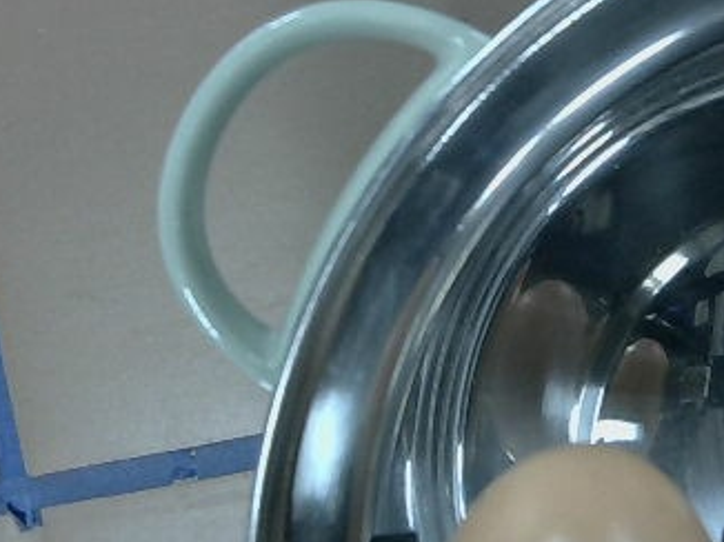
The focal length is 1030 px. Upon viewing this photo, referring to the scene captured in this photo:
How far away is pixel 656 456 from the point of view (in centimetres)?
24.2

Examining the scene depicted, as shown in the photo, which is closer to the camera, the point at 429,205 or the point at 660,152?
the point at 429,205

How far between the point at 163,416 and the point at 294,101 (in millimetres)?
100

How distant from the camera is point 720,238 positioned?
0.231 meters

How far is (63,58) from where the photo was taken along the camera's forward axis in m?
0.312

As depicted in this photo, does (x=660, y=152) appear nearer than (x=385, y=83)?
Yes

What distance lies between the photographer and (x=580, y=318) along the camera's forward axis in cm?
23.2

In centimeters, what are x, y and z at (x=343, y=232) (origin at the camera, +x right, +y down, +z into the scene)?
(-0.3, -0.6, 16.5)

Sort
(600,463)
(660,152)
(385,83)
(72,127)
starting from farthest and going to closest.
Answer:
(72,127) → (385,83) → (660,152) → (600,463)

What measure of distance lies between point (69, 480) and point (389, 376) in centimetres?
17.8

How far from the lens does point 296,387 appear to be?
167 millimetres

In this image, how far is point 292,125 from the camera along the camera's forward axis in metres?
0.299

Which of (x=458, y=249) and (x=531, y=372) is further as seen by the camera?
(x=531, y=372)

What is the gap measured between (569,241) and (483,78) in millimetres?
66

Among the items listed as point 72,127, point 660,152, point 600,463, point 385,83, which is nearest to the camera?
point 600,463

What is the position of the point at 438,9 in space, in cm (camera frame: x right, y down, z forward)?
(2.2, -7.4, 28.8)

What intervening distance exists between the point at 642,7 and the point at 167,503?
8.63 inches

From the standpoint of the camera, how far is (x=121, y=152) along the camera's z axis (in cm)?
31.0

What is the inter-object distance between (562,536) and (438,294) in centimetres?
5.1

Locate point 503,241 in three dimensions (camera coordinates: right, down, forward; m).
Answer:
(0.026, -0.005, 0.188)

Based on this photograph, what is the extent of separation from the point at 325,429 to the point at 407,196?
0.132ft

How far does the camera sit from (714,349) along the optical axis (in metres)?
0.240

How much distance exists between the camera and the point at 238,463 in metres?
0.310
